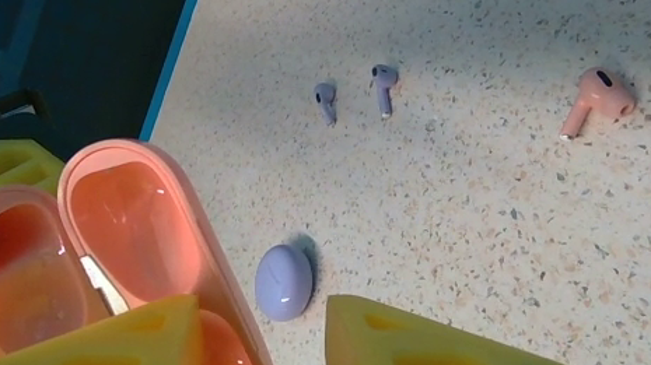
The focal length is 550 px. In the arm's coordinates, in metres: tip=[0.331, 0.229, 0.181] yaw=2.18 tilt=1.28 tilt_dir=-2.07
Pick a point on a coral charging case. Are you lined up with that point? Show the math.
Coral charging case: pixel (6, 272)
Going straight down, the gripper lands at: (263, 320)
Offset right in the image: about -0.031 m
Offset up in the image: about 0.010 m
Image right, in the arm's axes = (cos(yaw), sin(yaw)) = (cos(2.18), sin(2.18)) = (-0.572, 0.820)
Image up, in the arm's axes = (-sin(yaw), cos(yaw)) = (-0.820, -0.572)
Move = offset right * image right + offset up * image up = -0.031 * (-0.572, 0.820) + 0.010 * (-0.820, -0.572) = (0.010, -0.031) m
Goal = tip + move = (0.331, 0.229) + (0.010, -0.031) = (0.341, 0.198) m
Length of the move = sqrt(0.010^2 + (-0.031)^2) = 0.033 m
Lined up (within 0.02 m)? 0.033 >= 0.02, so no
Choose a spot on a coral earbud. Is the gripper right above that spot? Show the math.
Coral earbud: pixel (604, 94)
Going straight down, the gripper lands at: (263, 320)
Offset right in the image: about 0.010 m
Offset up in the image: about 0.103 m
Image right, in the arm's axes = (cos(yaw), sin(yaw)) = (cos(2.18), sin(2.18)) = (-0.572, 0.820)
Image up, in the arm's axes = (-sin(yaw), cos(yaw)) = (-0.820, -0.572)
Move = offset right * image right + offset up * image up = 0.010 * (-0.572, 0.820) + 0.103 * (-0.820, -0.572) = (-0.090, -0.051) m
Goal = tip + move = (0.331, 0.229) + (-0.090, -0.051) = (0.241, 0.178) m
Length of the move = sqrt((-0.090)^2 + (-0.051)^2) = 0.103 m
Lined up (within 0.02 m)? 0.103 >= 0.02, so no
